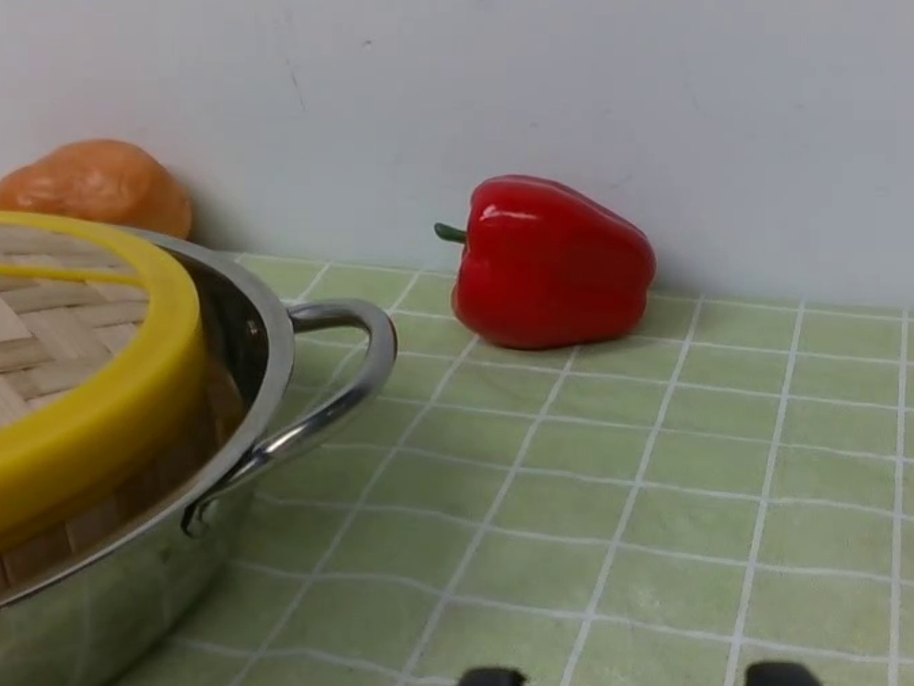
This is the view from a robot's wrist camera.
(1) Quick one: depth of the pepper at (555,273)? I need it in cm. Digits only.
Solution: 53.2
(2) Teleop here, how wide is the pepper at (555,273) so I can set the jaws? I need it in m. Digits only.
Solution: 0.088
